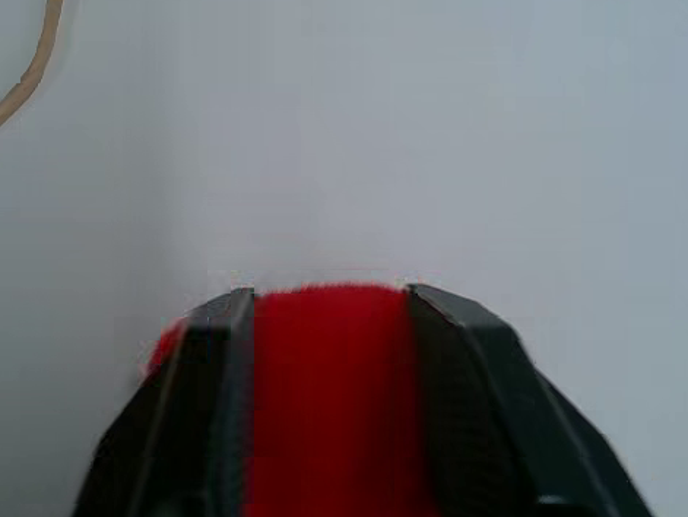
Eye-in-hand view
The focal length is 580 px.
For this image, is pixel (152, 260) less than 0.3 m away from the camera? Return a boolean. True
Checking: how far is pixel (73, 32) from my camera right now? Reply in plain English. Somewhere near 0.14 m.
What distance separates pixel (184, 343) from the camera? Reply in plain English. Pixel (184, 343) sits about 0.07 m away.
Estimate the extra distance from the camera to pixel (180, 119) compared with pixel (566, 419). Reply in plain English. Looks like 0.08 m.
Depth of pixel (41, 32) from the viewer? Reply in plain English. Pixel (41, 32) sits about 0.14 m away.
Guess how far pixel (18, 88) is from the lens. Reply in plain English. Its depth is about 0.13 m.
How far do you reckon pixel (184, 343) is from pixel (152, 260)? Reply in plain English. The distance is about 0.06 m.
